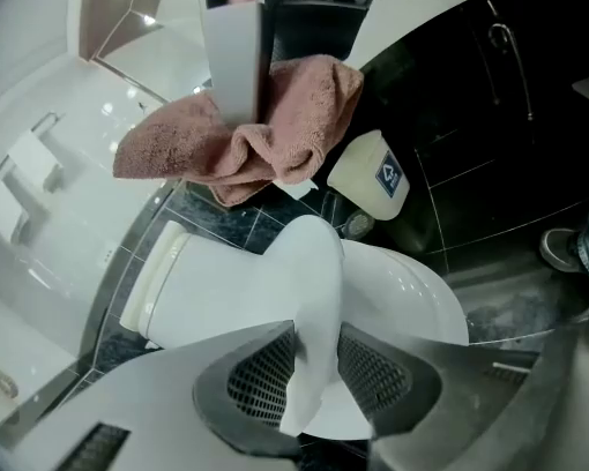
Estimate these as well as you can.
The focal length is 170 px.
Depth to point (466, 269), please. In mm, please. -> 379 millimetres
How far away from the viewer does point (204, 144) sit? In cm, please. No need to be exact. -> 10 centimetres
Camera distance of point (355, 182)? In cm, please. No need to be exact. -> 58 centimetres
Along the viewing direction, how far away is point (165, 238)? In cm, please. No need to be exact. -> 58 centimetres
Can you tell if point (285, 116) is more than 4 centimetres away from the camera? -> yes
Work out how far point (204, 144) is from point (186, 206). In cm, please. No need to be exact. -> 75 centimetres
